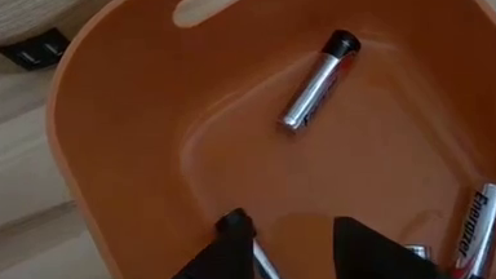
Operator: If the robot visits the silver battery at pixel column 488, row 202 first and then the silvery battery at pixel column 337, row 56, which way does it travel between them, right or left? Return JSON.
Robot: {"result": "left"}
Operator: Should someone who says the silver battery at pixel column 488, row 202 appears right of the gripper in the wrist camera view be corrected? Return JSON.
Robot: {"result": "no"}
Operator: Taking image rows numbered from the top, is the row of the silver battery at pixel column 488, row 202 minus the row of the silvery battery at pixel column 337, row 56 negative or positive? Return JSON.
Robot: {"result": "positive"}
